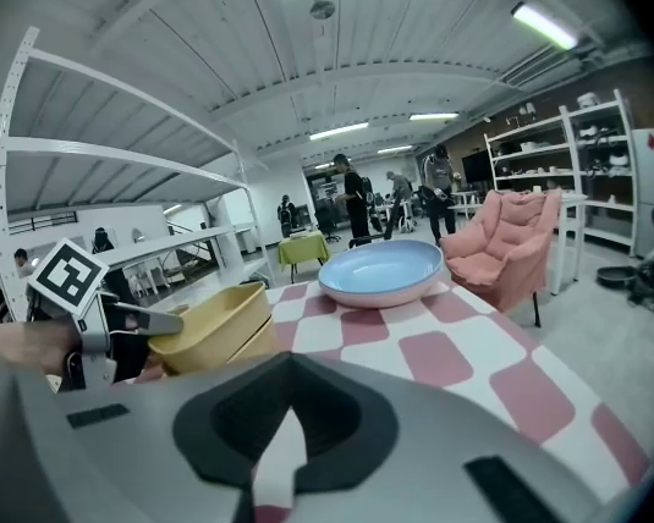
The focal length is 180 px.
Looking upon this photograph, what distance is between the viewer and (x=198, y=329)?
9.05 inches

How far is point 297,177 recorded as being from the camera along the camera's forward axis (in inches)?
186.61

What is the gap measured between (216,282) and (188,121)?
48.93 inches

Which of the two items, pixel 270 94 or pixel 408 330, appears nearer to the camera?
pixel 408 330

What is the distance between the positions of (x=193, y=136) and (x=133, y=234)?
3185 mm

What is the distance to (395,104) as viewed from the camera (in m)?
3.248

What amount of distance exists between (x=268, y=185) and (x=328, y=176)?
1655mm

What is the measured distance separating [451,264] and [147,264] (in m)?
4.601

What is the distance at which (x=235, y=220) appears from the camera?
14.650 ft

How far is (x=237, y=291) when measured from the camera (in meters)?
0.271

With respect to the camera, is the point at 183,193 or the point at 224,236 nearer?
the point at 183,193

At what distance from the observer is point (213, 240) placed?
1.926m

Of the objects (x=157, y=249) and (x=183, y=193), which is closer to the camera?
(x=157, y=249)

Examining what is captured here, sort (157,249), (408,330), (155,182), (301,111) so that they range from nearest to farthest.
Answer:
(408,330), (157,249), (155,182), (301,111)

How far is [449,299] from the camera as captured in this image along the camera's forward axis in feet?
0.913

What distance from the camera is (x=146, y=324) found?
0.145 metres

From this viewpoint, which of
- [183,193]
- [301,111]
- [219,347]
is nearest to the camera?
[219,347]

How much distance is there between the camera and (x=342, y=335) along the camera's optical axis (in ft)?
0.849

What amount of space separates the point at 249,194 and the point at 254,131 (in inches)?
89.75

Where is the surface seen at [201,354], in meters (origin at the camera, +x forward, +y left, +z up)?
(0.146, 0.124, -0.096)

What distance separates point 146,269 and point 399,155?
6881 mm

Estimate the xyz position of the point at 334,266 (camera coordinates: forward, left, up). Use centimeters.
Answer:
(44.9, -1.8, -1.3)

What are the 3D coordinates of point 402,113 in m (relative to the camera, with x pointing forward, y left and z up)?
(3.687, -1.926, 3.503)
